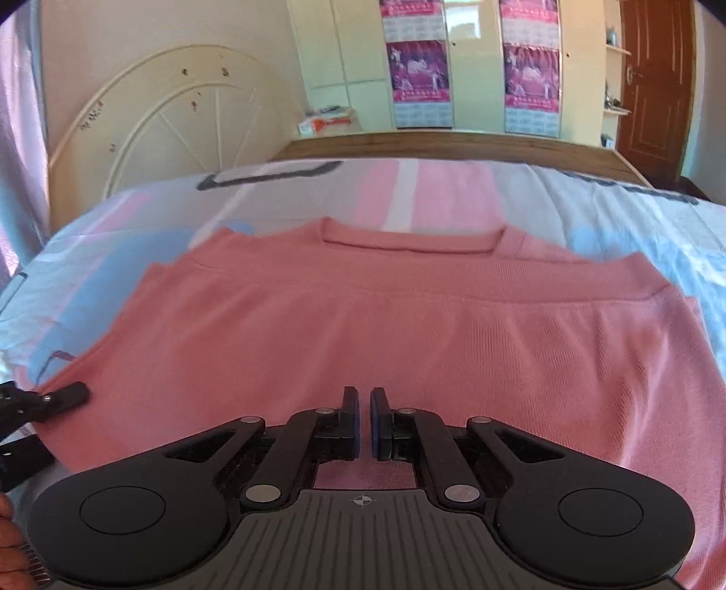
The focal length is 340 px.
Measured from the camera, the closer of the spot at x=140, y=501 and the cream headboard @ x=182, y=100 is the spot at x=140, y=501.
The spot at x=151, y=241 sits 385 mm from the camera.
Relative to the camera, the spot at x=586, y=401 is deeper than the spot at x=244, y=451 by 90 mm.
